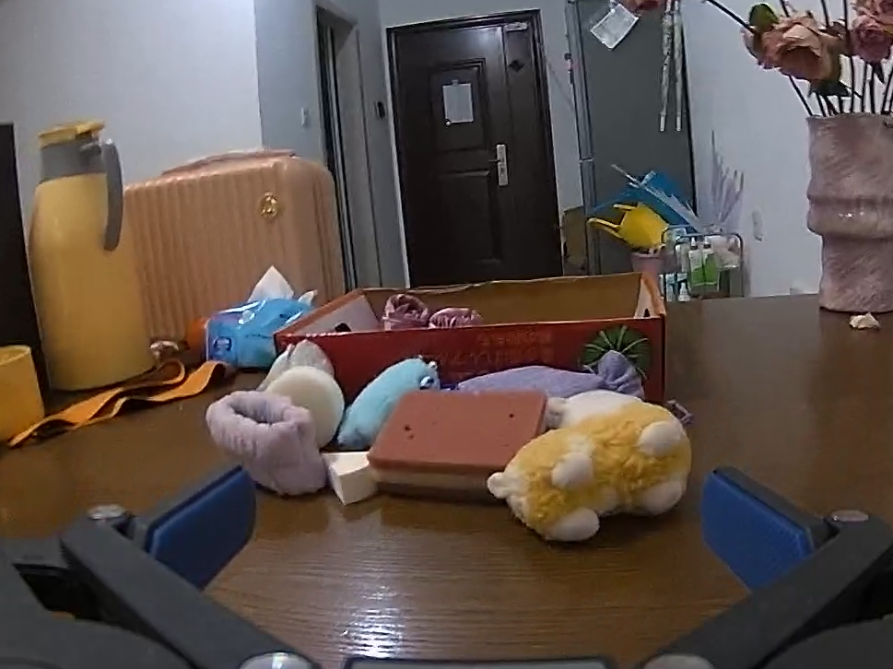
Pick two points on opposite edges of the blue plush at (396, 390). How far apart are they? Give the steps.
True size ≈ 8.9 cm
Opposite edges: (336, 441), (431, 362)
Size in the image = sqrt((431 - 336)^2 + (441 - 362)^2) = 124 px
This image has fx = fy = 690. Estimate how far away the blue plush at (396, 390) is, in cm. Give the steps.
Distance = focal length * true size / size in the image = 690 * 8.9 / 124 = 49.5 cm
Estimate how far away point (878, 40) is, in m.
0.58
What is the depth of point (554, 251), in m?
5.00
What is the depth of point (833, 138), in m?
0.69
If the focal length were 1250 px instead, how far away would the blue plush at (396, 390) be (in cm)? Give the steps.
Distance = focal length * true size / size in the image = 1250 * 8.9 / 124 = 89.7 cm
